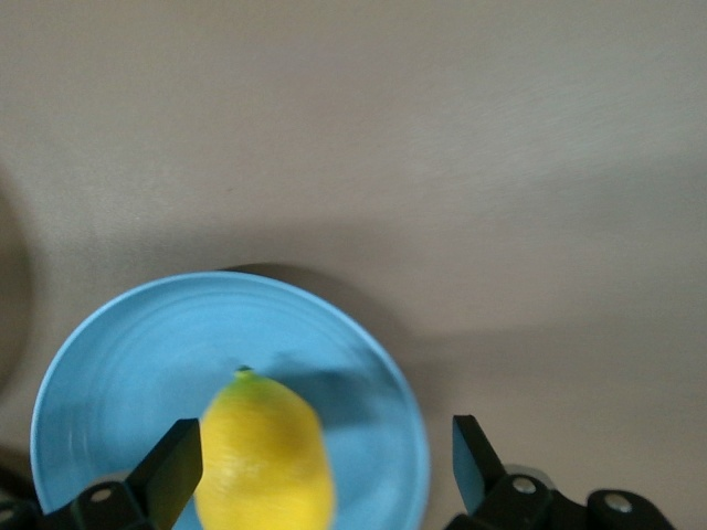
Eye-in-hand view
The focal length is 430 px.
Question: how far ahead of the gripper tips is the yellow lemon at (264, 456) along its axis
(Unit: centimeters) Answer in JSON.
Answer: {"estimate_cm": 1.2}

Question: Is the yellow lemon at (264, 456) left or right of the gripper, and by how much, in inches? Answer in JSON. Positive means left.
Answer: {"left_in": 1.1}

